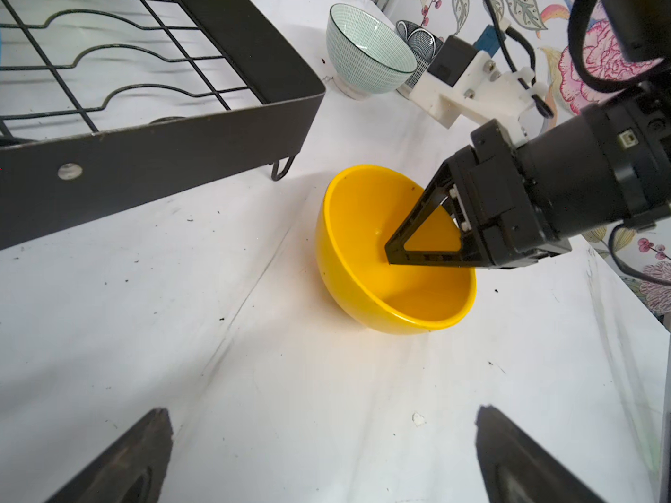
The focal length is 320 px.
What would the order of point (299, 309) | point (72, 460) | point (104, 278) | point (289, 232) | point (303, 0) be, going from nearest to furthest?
point (72, 460)
point (104, 278)
point (299, 309)
point (289, 232)
point (303, 0)

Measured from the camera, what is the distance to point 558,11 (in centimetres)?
49.6

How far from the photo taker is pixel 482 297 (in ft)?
1.000

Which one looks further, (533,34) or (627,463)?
(533,34)

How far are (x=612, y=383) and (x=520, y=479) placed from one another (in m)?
0.355

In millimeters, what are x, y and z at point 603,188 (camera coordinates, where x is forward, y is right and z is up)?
(157, 129, 28)

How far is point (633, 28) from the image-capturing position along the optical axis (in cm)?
13.5

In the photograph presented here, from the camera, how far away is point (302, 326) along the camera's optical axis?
0.664 feet

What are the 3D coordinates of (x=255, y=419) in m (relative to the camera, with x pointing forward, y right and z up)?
(0.164, -0.041, -0.081)

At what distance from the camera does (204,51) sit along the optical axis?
259 mm

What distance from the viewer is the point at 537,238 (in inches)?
6.33

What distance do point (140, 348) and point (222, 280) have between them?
0.178 feet

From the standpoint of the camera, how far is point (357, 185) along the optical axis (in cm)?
22.0

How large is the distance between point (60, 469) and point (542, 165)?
0.254 meters

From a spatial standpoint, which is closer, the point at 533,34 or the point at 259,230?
the point at 259,230

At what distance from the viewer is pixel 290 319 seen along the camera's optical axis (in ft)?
0.659

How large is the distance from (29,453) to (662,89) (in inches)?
11.78

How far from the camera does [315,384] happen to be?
188 mm

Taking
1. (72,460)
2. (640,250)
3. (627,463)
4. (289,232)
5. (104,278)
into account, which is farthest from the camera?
(640,250)

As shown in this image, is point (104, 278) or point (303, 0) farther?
point (303, 0)

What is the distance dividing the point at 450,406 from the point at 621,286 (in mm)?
409

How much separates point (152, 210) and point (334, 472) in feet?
0.576

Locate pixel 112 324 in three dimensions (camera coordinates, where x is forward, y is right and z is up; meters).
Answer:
(0.154, -0.110, -0.034)
